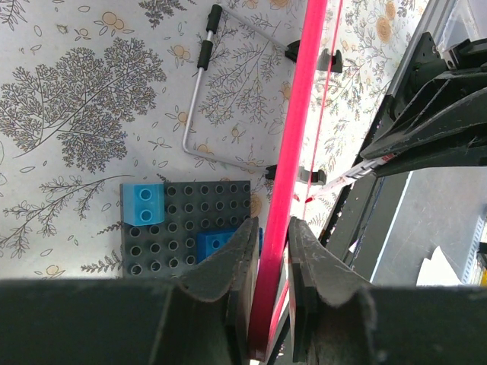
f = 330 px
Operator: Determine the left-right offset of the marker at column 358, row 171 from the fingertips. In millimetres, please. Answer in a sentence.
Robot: The sideways correction needed to align the end effector with the marker at column 358, row 171 is 61 millimetres right.
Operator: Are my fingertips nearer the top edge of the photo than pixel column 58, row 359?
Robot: Yes.
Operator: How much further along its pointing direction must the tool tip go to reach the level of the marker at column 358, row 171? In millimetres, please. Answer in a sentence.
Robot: The marker at column 358, row 171 lies ahead of the gripper tips, along the gripper axis, by 87 millimetres.
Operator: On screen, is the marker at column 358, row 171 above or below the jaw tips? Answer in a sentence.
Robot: The marker at column 358, row 171 appears above the jaw tips in the photo.
